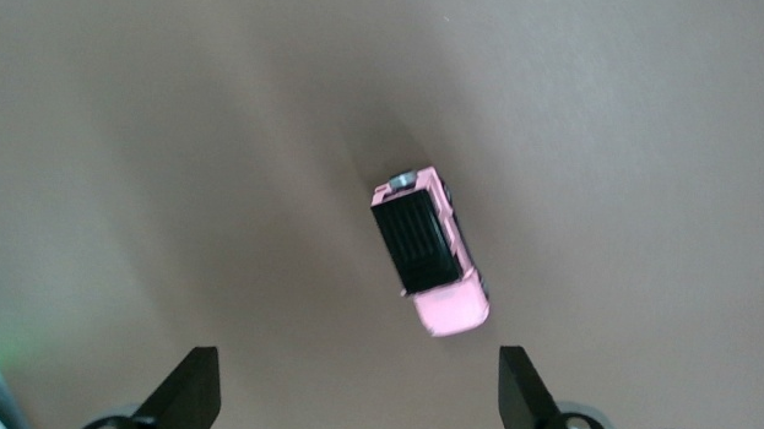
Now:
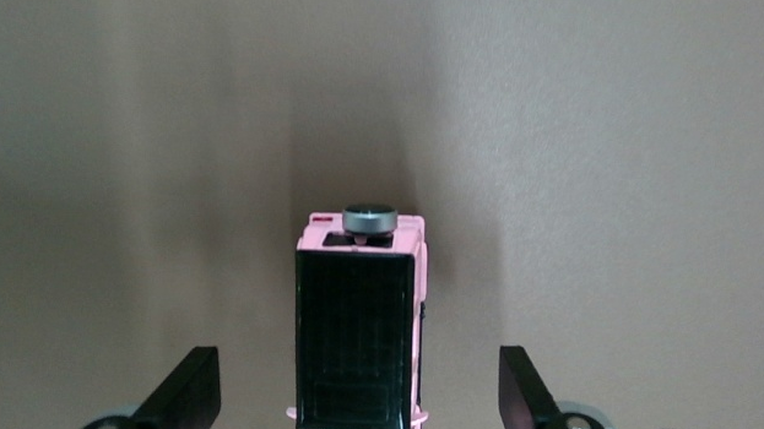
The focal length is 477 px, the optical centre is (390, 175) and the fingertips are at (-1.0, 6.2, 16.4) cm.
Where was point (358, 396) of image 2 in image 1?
[428, 267]
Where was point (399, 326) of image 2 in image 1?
[433, 223]
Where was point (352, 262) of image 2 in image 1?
[397, 202]
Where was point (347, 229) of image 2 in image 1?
[393, 188]
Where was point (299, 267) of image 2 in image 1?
[378, 212]
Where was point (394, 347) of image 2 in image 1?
[434, 234]
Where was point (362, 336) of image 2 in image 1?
[417, 236]
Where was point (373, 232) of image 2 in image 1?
[405, 184]
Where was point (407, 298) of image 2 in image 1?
[433, 209]
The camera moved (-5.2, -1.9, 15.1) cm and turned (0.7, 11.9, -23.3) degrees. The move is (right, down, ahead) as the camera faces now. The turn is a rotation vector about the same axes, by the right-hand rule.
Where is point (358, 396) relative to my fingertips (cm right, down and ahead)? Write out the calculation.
Same point in image 1: (428, 267)
Lens distortion: small
Without the rotation = (428, 267) rotated by (-0.7, -11.9, 23.3) degrees = (290, 262)
Shift in y = 262 - 396 = -134 px
Pixels from centre = 262 - 175 = 87 px
Depth = (focal length × move down - pixels from centre × move ahead) / shift = (477 × (-1.9) - 87 × 15.1) / (-134) = (-906.3 - 1313.7) / (-134) = -2220 / (-134) = 16.6 cm
Right of the camera = (x - centre x) × depth / focal length = (358 - 390) × 16.6 / 477 = -1.1 cm
Down from the camera = (y - centre y) × depth / focal length = (396 - 175) × 16.6 / 477 = 7.7 cm
From the fingertips = (right, down, depth) - fingertips = (-1.1, 7.7, 16.6) - (-1.0, 6.2, 16.4) = (-0.1, 1.5, 0.2) cm
Between the fingers? maybe
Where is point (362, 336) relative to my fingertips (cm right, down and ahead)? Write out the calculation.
Same point in image 1: (417, 236)
Lens distortion: small
Without the rotation = (417, 236) rotated by (-0.7, -11.9, 23.3) degrees = (292, 228)
Shift in y = 228 - 336 = -108 px
Pixels from centre = 228 - 175 = 53 px
Depth = (focal length × move down - pixels from centre × move ahead) / shift = (477 × (-1.9) - 53 × 15.1) / (-108) = (-906.3 - 800.3) / (-108) = -1706.6 / (-108) = 15.8 cm
Right of the camera = (x - centre x) × depth / focal length = (362 - 390) × 15.8 / 477 = -0.9 cm
Down from the camera = (y - centre y) × depth / focal length = (336 - 175) × 15.8 / 477 = 5.3 cm
From the fingertips = (right, down, depth) - fingertips = (-0.9, 5.3, 15.8) - (-1.0, 6.2, 16.4) = (0.1, -0.9, -0.6) cm
Between the fingers? yes
